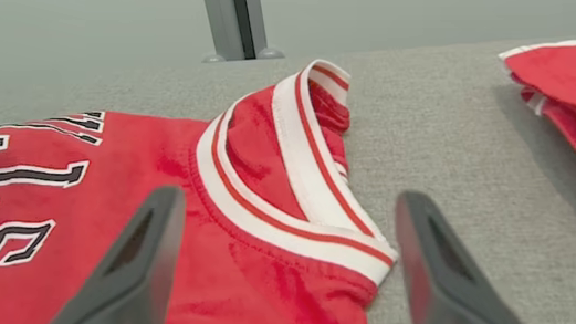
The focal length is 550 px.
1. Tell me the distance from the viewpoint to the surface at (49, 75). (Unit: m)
~0.765 m
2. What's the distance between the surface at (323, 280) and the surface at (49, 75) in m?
~0.684 m
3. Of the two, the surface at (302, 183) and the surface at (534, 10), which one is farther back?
the surface at (534, 10)
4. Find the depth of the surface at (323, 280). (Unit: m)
~0.199 m
